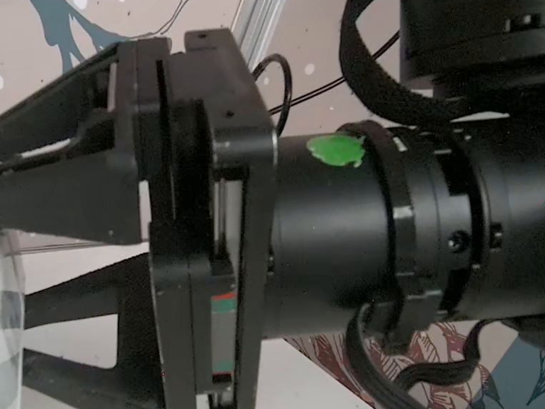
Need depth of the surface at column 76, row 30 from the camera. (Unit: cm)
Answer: 48.3 cm.
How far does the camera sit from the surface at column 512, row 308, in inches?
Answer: 5.8 in.
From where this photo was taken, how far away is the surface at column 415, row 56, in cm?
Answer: 15.6 cm.
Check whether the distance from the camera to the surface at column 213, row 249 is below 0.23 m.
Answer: Yes.
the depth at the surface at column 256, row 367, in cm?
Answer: 13.4 cm.
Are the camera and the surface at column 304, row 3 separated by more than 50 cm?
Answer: Yes.
